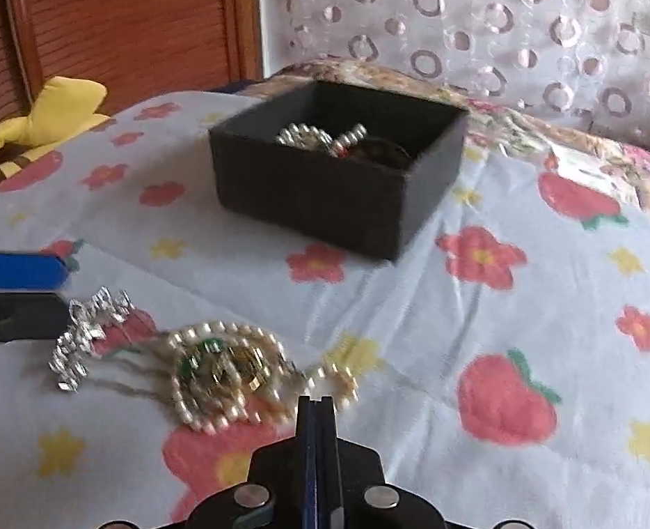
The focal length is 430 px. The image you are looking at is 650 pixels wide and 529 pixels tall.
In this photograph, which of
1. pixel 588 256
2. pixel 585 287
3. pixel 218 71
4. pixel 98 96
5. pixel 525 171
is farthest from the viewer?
pixel 218 71

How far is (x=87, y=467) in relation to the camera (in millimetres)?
142

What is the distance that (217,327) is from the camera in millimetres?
198

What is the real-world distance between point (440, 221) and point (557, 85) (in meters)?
1.887

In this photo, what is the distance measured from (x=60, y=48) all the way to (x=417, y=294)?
0.944m

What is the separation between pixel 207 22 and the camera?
1.110 metres

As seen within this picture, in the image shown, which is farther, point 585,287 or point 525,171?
point 525,171

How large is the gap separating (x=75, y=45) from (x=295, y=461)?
1.025 metres

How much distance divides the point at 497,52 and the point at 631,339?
193.2cm

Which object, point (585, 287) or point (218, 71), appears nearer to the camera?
point (585, 287)

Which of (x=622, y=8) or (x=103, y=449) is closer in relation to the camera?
(x=103, y=449)

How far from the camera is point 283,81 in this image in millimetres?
1247

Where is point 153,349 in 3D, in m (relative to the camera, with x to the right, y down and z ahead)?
(-0.082, 0.039, 0.190)

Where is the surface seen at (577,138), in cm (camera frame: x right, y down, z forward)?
(74.8, -39.0, 107.8)

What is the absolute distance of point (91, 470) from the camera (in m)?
0.141

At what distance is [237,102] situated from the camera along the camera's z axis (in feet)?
1.482

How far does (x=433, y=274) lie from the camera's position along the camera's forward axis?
0.230 metres

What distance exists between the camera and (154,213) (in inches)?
11.01

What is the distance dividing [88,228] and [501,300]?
10.65 inches

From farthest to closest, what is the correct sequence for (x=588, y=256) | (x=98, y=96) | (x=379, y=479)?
(x=98, y=96), (x=588, y=256), (x=379, y=479)

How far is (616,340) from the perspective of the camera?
192 mm

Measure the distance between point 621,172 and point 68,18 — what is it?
140.6 centimetres

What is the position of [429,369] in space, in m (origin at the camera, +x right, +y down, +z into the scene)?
(0.047, 0.046, 0.182)
